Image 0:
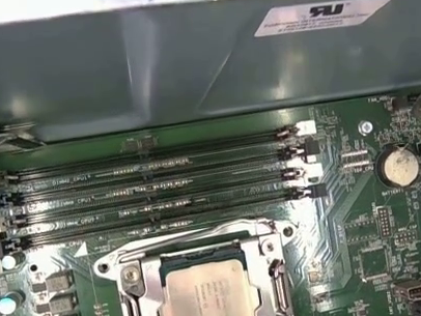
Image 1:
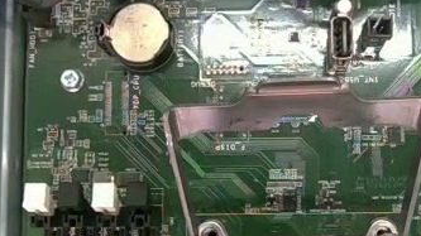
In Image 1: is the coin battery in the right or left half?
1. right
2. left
2.
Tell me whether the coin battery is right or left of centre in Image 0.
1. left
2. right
2.
